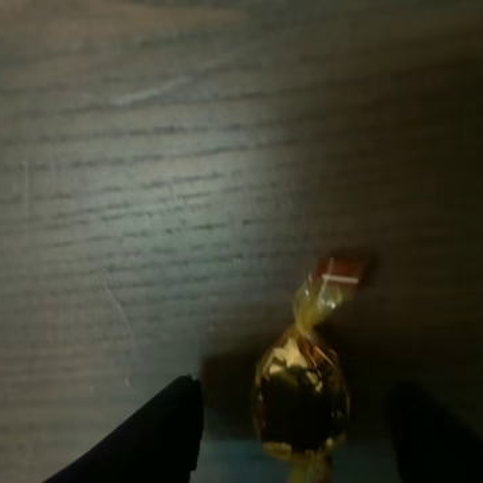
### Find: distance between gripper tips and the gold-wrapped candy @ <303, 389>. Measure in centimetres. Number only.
1

